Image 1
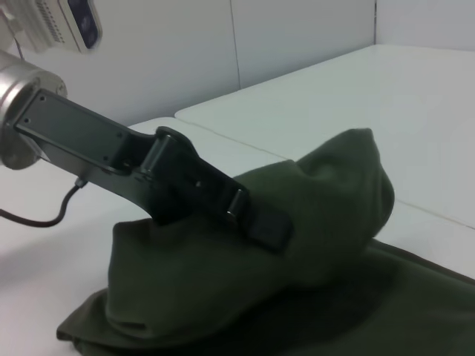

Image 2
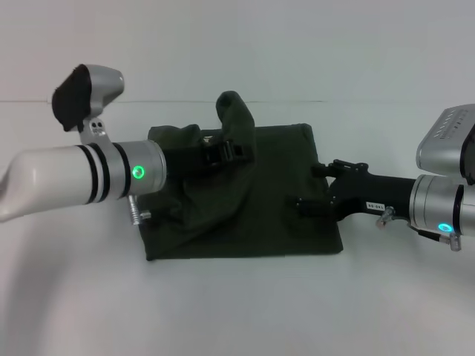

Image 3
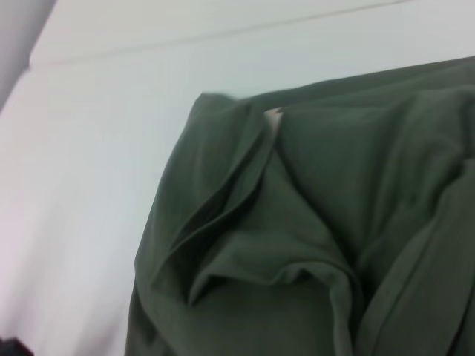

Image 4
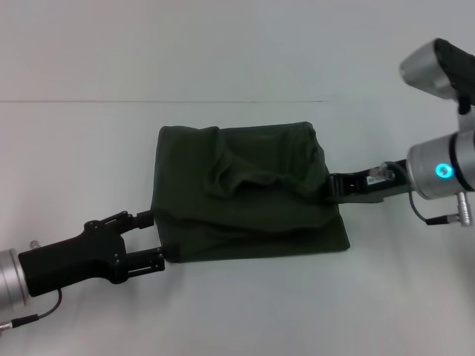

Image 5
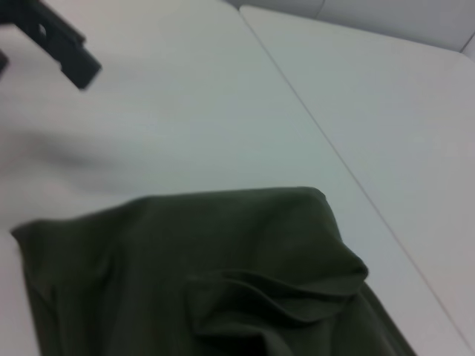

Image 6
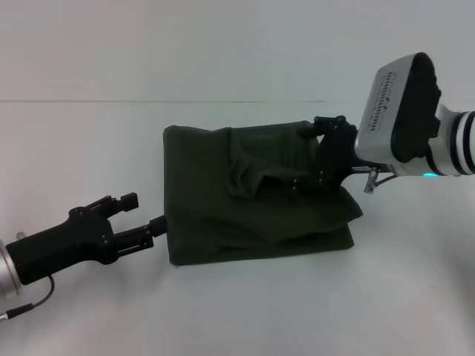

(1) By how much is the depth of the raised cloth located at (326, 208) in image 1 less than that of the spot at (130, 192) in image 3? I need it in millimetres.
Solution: 132
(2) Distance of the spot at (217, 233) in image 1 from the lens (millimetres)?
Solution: 300
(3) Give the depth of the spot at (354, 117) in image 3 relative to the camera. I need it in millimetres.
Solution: 322
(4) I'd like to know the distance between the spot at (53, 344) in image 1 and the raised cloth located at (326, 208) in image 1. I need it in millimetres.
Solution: 223
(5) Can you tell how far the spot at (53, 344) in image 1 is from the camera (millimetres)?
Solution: 334
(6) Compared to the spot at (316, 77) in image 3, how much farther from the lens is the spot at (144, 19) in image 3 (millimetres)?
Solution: 194
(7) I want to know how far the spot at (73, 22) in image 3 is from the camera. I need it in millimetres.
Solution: 665
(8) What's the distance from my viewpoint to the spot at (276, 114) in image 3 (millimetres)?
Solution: 365
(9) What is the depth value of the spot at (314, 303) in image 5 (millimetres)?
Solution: 325
